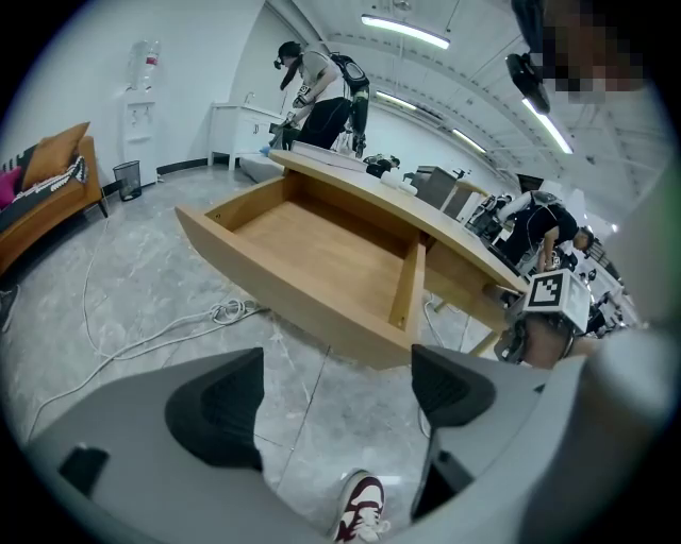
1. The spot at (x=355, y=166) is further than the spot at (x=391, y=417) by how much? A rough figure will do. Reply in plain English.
About 6 inches.
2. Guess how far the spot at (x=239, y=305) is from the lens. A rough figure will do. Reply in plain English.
19 inches or so.
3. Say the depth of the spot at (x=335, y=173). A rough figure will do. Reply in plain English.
Somewhere near 12 inches.
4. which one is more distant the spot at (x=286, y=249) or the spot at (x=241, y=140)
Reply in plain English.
The spot at (x=241, y=140) lies farther out.
